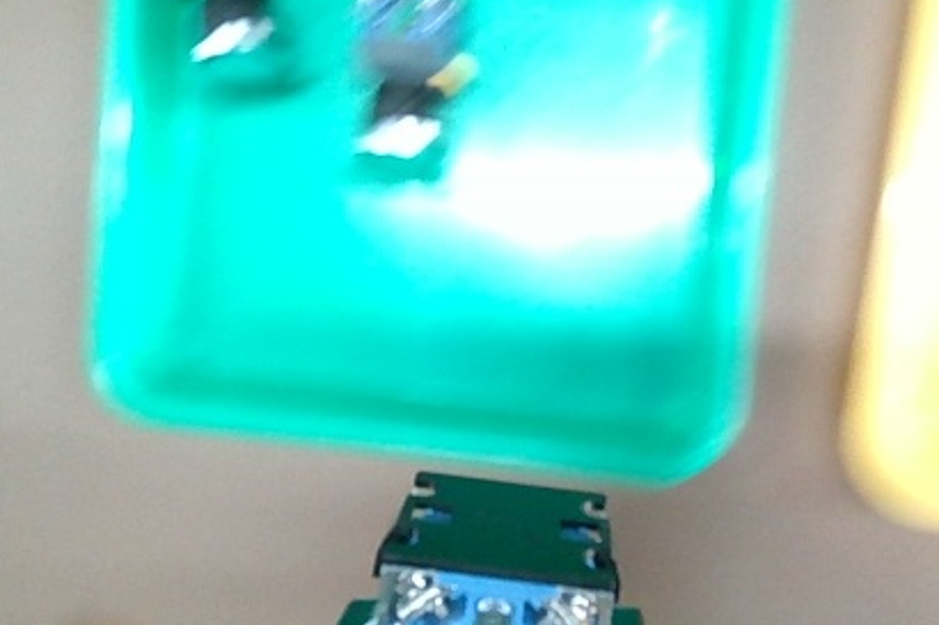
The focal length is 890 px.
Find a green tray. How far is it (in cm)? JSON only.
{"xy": [530, 296], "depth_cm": 35.4}
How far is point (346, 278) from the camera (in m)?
0.360
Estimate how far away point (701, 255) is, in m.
0.345
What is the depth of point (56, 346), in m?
0.371
